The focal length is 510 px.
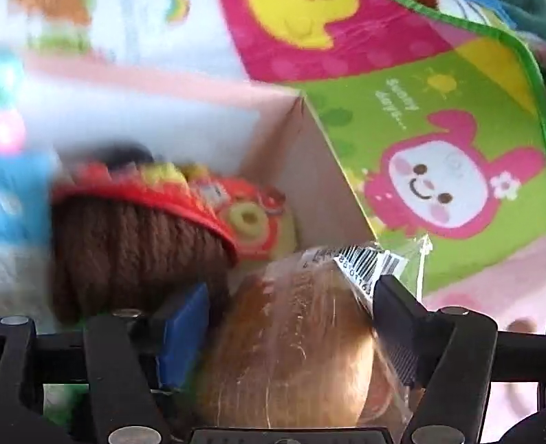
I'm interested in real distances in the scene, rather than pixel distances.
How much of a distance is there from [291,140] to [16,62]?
0.469 feet

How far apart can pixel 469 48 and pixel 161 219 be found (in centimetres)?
36.2

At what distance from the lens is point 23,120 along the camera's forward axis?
217 mm

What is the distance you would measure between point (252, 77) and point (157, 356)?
307 millimetres

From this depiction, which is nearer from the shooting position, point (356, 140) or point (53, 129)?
point (53, 129)

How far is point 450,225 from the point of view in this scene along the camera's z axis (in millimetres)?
323

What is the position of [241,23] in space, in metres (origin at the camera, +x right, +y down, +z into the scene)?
(-0.027, -0.162, 0.399)

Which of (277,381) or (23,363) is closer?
(23,363)

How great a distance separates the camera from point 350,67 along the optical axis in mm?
407

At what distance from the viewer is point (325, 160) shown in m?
0.236

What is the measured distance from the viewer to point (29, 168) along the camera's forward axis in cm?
18.5

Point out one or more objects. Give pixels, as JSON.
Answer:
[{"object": "wrapped bread loaf", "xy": [291, 344]}]

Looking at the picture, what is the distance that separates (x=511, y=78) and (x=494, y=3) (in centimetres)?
36.2

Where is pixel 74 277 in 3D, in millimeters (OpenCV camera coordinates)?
(-63, 19, 156)

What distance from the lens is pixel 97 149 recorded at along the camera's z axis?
24.9 centimetres

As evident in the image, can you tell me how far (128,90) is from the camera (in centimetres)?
23.9

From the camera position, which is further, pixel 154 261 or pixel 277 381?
pixel 154 261

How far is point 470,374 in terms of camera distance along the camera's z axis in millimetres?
77
